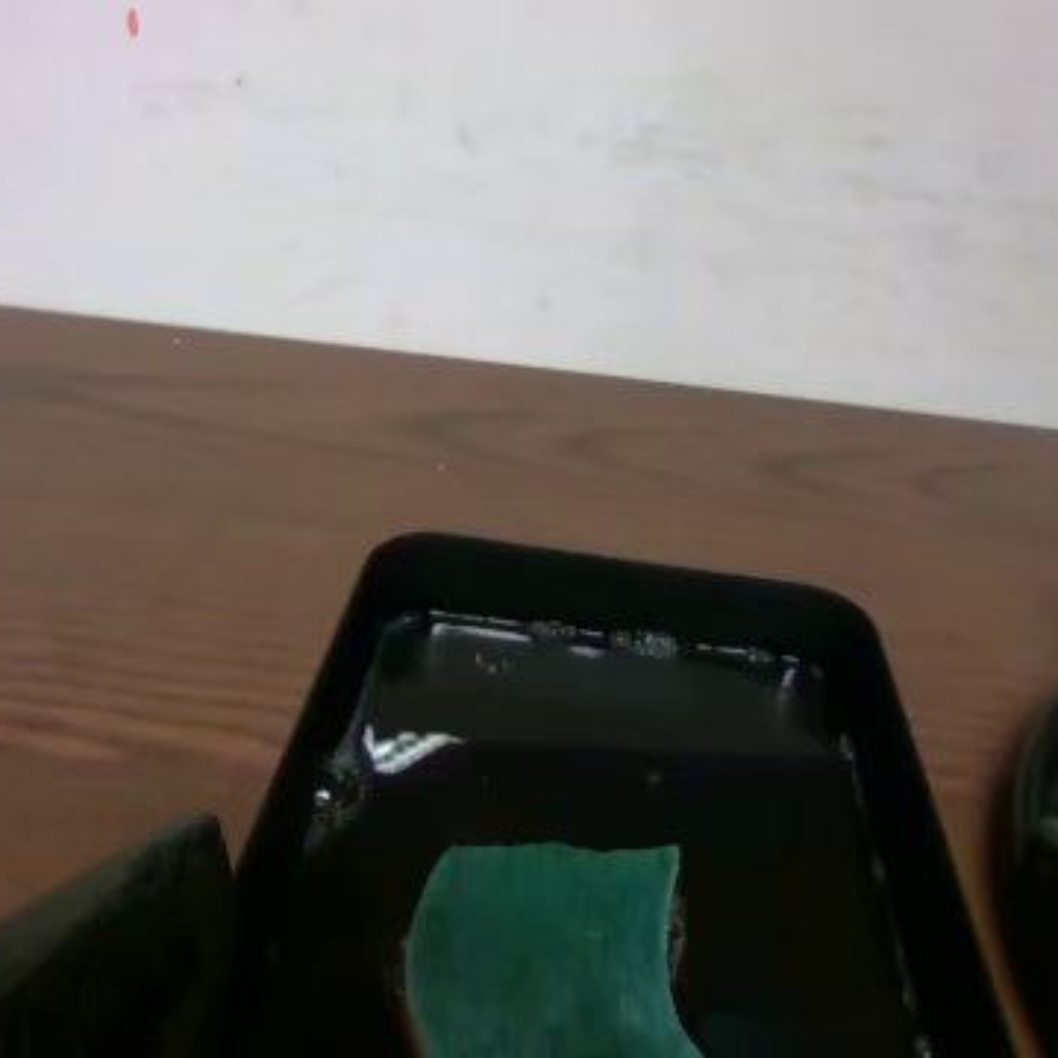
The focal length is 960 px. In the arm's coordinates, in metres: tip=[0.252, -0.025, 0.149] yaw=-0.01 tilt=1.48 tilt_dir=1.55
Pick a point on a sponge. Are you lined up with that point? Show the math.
Sponge: at (553, 941)
Where the gripper would land if lowered straight down: below the image
Gap right in the image ≈ 0.006 m
Gap up in the image ≈ 0.097 m
Image right, in the arm's axes = (cos(yaw), sin(yaw)) = (cos(-0.01), sin(-0.01)) = (1.000, -0.010)
Image up, in the arm's axes = (-sin(yaw), cos(yaw)) = (0.010, 1.000)
Move = gap right × image right + gap up × image up = 0.006 × (1.000, -0.010) + 0.097 × (0.010, 1.000) = (0.007, 0.097) m
Goal = tip + move = (0.252, -0.025) + (0.007, 0.097) = (0.259, 0.072) m
Distance to move = √(0.007² + 0.097²) = 0.097 m
Lined up (within 0.02 m)? 0.097 ≥ 0.02, so no
